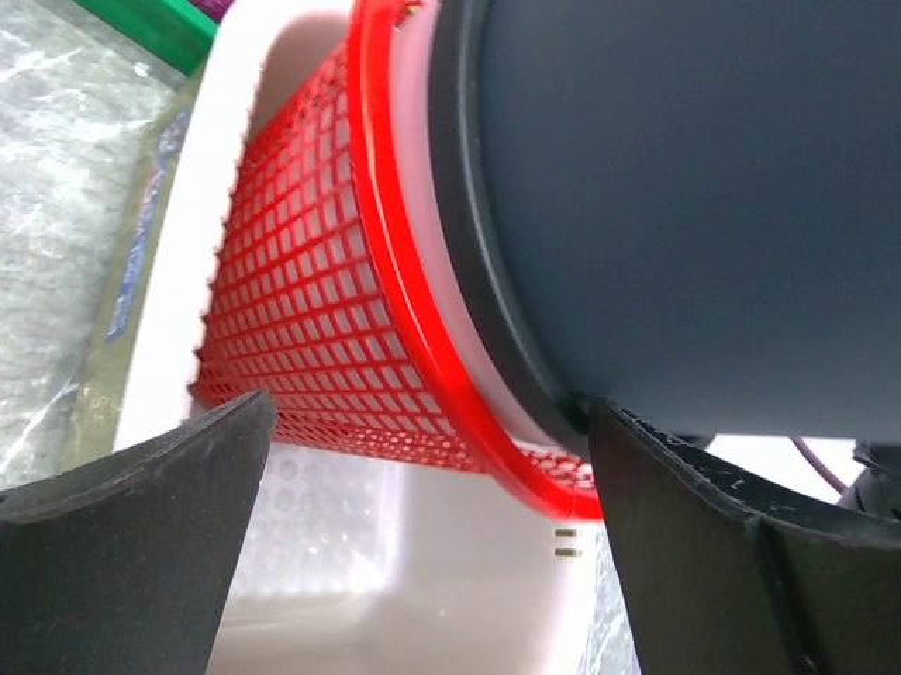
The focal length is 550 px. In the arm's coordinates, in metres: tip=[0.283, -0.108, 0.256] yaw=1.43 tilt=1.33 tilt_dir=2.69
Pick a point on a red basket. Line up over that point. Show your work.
Red basket: at (324, 319)
Spot straight below the gripper: (426, 406)
Error right in the picture ≈ -0.006 m
Error up in the picture ≈ 0.031 m
Picture right, in the arm's axes = (cos(yaw), sin(yaw)) = (cos(1.43), sin(1.43)) = (0.140, 0.990)
Picture up, in the arm's axes = (-sin(yaw), cos(yaw)) = (-0.990, 0.140)
Move = error right × picture right + error up × picture up = -0.006 × (0.140, 0.990) + 0.031 × (-0.990, 0.140) = (-0.032, -0.002) m
New position = tip + move = (0.283, -0.108) + (-0.032, -0.002) = (0.251, -0.110) m
Distance to move = √((-0.032)² + (-0.002)²) = 0.032 m
Lined up before the move (within 0.02 m)? 0.032 ≥ 0.02, so no
